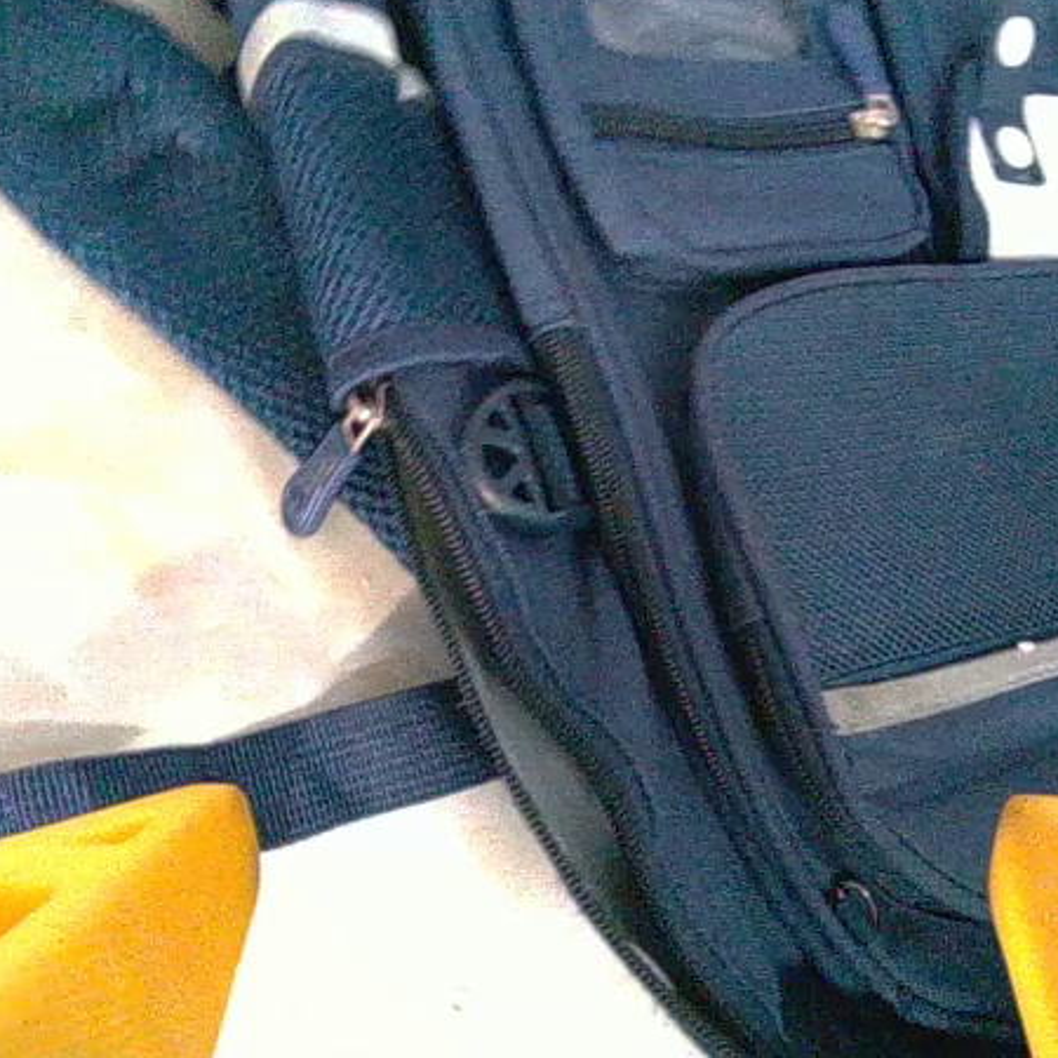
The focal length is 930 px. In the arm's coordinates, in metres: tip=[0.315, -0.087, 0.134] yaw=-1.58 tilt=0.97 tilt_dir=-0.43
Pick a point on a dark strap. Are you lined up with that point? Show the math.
Dark strap: at (316, 774)
Where the gripper would land if lowered vertically: (327, 861)
Offset right in the image: about -0.005 m
Offset up in the image: about 0.017 m
Image right, in the arm's axes = (cos(yaw), sin(yaw)) = (cos(-1.58), sin(-1.58)) = (-0.009, -1.000)
Image up, in the arm's axes = (-sin(yaw), cos(yaw)) = (1.000, -0.009)
Move = offset right * image right + offset up * image up = -0.005 * (-0.009, -1.000) + 0.017 * (1.000, -0.009) = (0.017, 0.005) m
New position = tip + move = (0.315, -0.087) + (0.017, 0.005) = (0.332, -0.082) m
Distance to move = sqrt(0.017^2 + 0.005^2) = 0.018 m
Lined up (within 0.02 m)? 0.018 < 0.02, so yes
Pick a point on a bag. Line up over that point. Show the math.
Bag: at (871, 464)
Where the gripper would land if lowered vertically: (327, 861)
Offset right in the image: about 0.099 m
Offset up in the image: about 0.088 m
Image right, in the arm's axes = (cos(yaw), sin(yaw)) = (cos(-1.58), sin(-1.58)) = (-0.009, -1.000)
Image up, in the arm's axes = (-sin(yaw), cos(yaw)) = (1.000, -0.009)
Move = offset right * image right + offset up * image up = 0.099 * (-0.009, -1.000) + 0.088 * (1.000, -0.009) = (0.087, -0.100) m
New position = tip + move = (0.315, -0.087) + (0.087, -0.100) = (0.402, -0.187) m
Distance to move = sqrt(0.087^2 + (-0.100)^2) = 0.133 m
Lined up already (within 0.02 m)? 0.133 >= 0.02, so no
